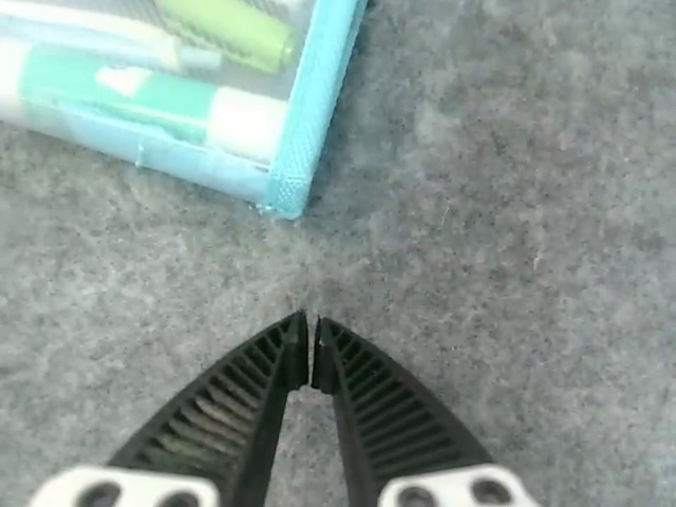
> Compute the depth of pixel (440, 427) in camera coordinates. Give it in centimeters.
8.9 cm
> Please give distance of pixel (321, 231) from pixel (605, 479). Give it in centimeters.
11.0 cm
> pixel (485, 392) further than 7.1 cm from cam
yes
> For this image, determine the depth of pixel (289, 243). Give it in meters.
0.140 m
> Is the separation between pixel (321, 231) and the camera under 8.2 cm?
no
